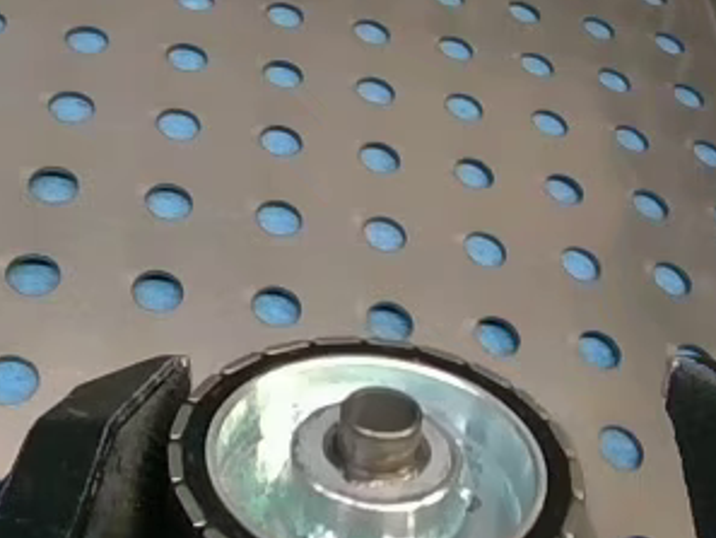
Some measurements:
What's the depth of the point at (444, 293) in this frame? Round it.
14 cm.

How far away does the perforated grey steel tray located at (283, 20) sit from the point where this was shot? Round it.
17 cm.

